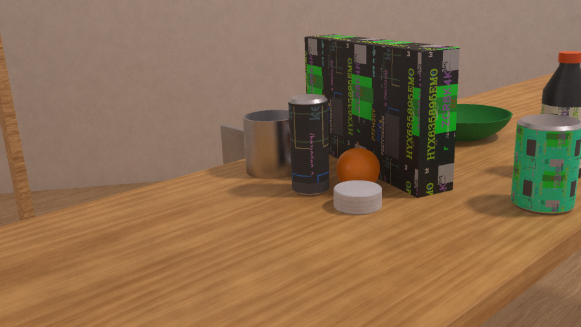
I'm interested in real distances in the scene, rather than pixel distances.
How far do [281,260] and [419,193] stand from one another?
0.812 feet

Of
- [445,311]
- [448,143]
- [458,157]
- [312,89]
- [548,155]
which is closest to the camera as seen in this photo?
[445,311]

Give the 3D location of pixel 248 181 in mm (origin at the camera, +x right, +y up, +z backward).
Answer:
(-64, -28, -840)

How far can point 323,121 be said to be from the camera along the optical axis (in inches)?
29.29

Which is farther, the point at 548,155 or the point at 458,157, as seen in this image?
the point at 458,157

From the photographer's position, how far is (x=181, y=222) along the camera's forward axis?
700 mm

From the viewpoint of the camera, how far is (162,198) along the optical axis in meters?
0.79

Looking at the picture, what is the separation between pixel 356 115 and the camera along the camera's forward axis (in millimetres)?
856

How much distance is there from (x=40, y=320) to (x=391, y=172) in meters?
0.49

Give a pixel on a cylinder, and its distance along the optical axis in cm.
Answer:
(357, 197), 69.3 cm

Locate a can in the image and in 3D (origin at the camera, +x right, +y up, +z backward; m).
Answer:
(309, 144), at (0.025, 0.025, -0.745)

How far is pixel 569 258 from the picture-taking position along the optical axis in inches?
99.40

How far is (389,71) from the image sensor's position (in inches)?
29.90

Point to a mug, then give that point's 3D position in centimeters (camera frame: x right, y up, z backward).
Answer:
(267, 144), at (-3.4, 2.9, -83.3)

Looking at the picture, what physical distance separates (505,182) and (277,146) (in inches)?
13.05

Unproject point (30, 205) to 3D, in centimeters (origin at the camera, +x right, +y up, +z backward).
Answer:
(-107.3, -17.6, -230.9)

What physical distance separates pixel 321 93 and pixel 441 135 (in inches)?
10.61

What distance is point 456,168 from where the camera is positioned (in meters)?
0.86

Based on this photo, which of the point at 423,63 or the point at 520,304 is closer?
the point at 423,63

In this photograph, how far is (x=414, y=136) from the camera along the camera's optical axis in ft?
2.40
